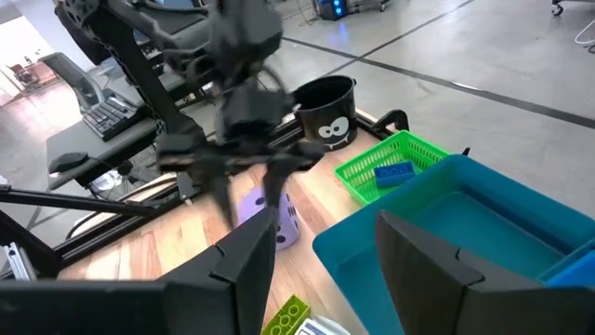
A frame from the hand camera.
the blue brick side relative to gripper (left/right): Right
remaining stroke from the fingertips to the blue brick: 36.6 cm
